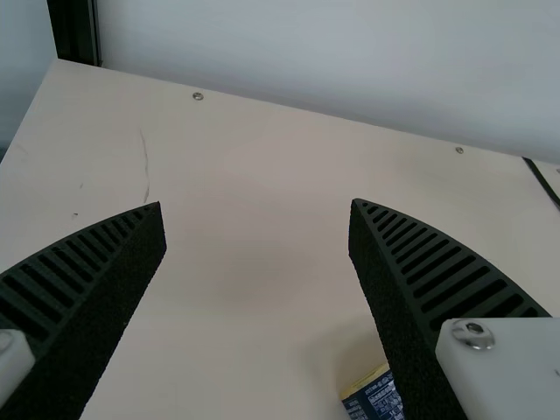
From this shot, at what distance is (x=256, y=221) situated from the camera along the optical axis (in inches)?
14.16

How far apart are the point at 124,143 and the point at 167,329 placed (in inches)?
8.05

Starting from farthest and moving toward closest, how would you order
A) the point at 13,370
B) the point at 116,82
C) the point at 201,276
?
the point at 116,82 → the point at 201,276 → the point at 13,370

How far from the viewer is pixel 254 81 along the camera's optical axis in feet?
1.661

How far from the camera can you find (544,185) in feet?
2.029

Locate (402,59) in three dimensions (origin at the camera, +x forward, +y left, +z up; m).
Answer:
(0.502, -0.182, 0.215)

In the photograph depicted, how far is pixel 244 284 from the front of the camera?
0.314 metres

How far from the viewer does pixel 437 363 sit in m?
0.069

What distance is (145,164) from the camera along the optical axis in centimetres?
35.6

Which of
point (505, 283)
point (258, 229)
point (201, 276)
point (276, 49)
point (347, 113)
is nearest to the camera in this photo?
point (505, 283)

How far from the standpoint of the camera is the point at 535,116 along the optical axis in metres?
0.625

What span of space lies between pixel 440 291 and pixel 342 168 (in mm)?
382

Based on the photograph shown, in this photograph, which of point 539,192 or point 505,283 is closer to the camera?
point 505,283

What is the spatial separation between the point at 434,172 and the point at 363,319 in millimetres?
294

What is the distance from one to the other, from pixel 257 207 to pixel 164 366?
0.581 feet

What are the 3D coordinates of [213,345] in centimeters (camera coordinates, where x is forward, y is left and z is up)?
(27.5, 5.4, -11.4)

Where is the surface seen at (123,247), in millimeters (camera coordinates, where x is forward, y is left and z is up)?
(104, 48, -13)

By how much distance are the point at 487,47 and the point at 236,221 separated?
457 millimetres

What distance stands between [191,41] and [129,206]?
254 millimetres

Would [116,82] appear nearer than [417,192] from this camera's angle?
Yes

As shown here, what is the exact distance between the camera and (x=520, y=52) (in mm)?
513

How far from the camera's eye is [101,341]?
0.091m

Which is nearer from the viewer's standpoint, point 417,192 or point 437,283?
point 437,283
